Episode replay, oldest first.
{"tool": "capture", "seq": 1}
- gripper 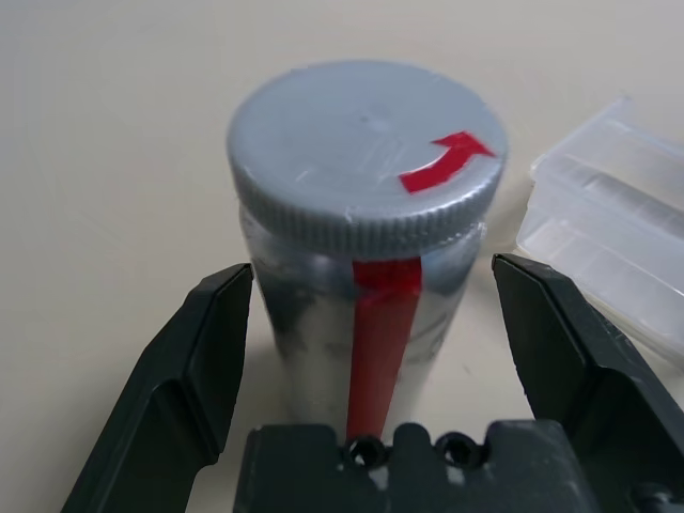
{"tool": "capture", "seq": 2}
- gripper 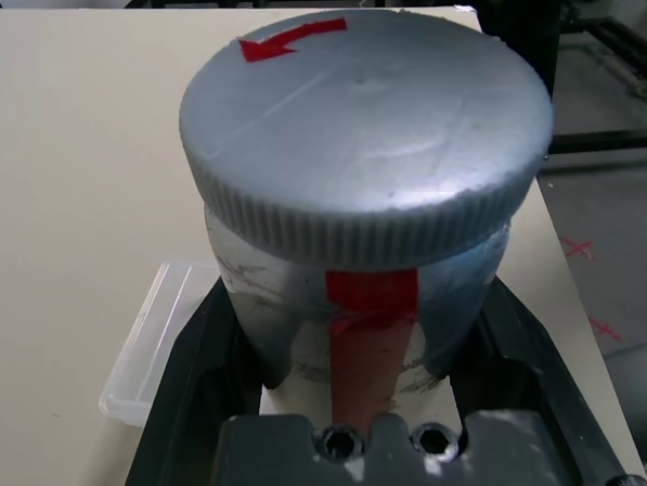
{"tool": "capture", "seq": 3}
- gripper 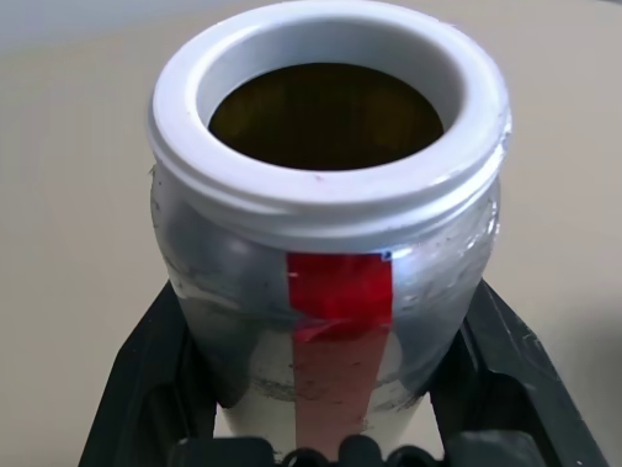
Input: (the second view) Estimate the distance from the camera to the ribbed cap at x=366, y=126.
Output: Approximately 58 millimeters.
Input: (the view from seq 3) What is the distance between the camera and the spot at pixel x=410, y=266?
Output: Approximately 62 millimeters.
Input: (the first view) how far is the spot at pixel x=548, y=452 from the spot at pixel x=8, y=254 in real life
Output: Approximately 224 millimeters.
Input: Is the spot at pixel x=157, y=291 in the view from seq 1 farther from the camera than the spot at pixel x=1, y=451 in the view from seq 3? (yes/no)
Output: No.
